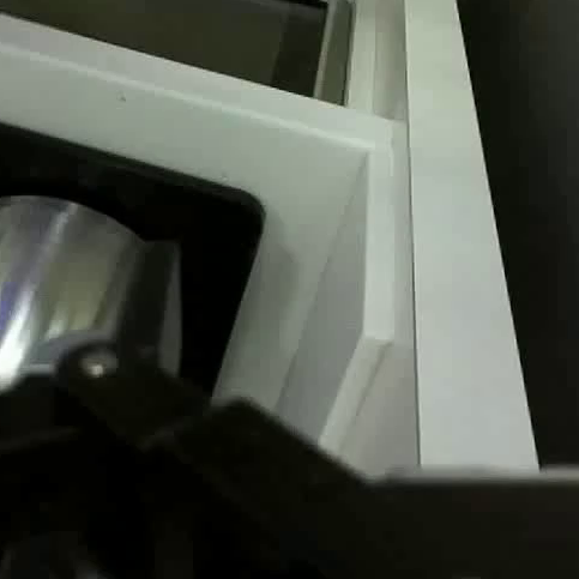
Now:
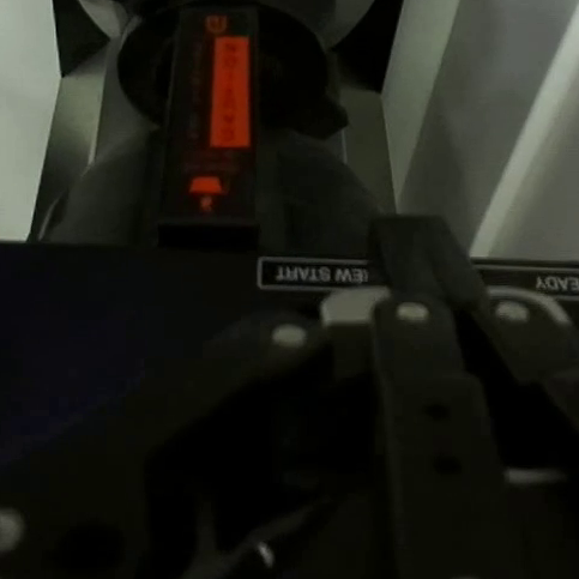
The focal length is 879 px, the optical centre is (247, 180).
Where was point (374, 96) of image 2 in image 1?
hidden
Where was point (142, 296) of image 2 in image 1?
out of view
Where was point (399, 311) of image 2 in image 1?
on the gripper
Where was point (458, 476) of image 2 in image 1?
on the gripper
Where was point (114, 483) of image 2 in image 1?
on the gripper
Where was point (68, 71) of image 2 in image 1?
out of view
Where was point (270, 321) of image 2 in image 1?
on the gripper
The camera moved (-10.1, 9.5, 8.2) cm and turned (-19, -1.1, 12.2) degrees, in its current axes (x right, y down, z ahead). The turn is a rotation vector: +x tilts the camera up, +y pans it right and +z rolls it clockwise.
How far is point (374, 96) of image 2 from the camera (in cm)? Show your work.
Same point in image 1: hidden, so can't triangulate
Depth by eye ≈ 59.6 cm
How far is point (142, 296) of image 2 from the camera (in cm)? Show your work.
Same point in image 1: out of view, so can't triangulate
Depth by eye ≈ 20.4 cm
